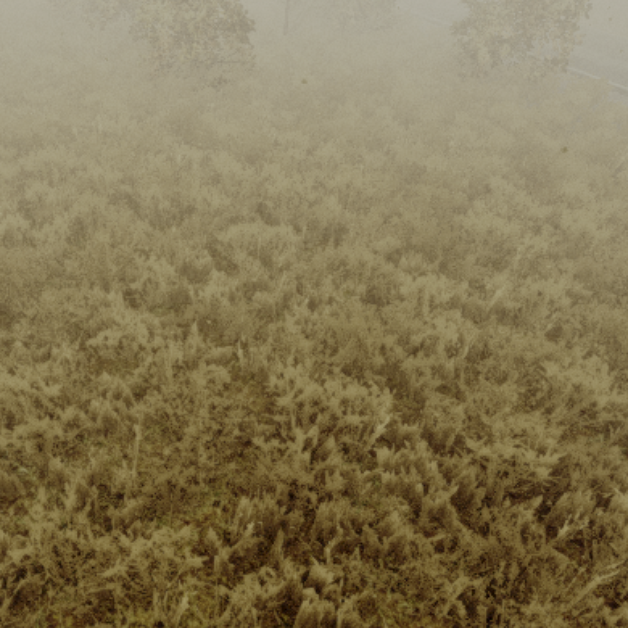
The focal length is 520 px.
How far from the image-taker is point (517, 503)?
14.1 ft

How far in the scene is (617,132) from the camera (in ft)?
41.2

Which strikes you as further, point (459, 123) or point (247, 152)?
point (459, 123)

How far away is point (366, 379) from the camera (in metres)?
4.76

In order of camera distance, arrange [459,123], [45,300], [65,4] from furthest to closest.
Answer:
[65,4]
[459,123]
[45,300]

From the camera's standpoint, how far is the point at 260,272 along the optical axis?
6.00 metres

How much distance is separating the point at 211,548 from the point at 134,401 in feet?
4.53

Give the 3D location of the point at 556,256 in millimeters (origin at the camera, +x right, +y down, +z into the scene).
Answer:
(3178, -747, 7475)

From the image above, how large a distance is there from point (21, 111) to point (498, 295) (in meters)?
8.79

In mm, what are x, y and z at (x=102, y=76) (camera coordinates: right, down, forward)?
(-4563, -5068, 10638)

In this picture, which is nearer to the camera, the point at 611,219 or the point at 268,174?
the point at 268,174

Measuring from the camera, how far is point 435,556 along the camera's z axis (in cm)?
316

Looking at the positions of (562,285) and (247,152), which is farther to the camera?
(247,152)

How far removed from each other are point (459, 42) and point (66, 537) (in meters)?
16.1

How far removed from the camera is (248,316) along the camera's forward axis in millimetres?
5241

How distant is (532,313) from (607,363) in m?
1.06

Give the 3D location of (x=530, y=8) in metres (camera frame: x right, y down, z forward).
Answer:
(5.46, -7.87, 14.52)

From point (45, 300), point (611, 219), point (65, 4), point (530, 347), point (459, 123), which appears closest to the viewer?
point (45, 300)

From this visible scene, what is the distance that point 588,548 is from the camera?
409cm

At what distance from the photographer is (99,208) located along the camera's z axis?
649cm

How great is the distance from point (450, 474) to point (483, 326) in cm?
226

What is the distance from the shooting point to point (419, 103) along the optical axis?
12.5 meters

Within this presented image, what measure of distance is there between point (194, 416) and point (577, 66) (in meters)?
18.3
